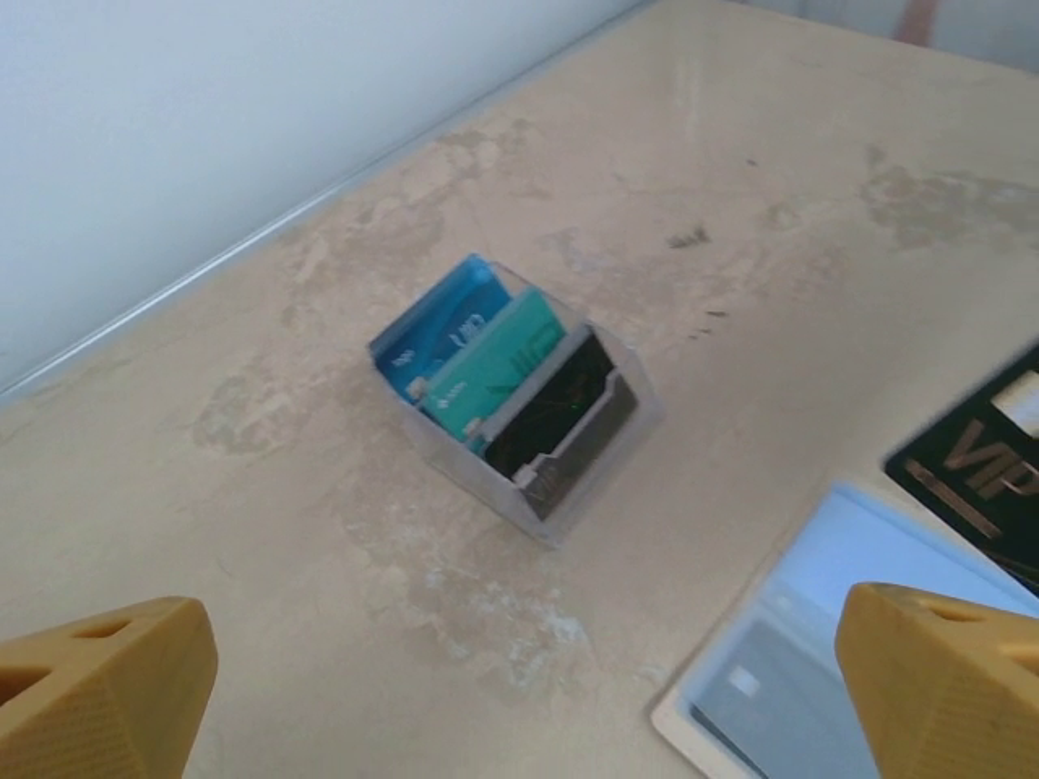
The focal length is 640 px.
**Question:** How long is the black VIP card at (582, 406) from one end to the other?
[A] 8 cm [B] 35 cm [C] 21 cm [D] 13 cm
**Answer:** A

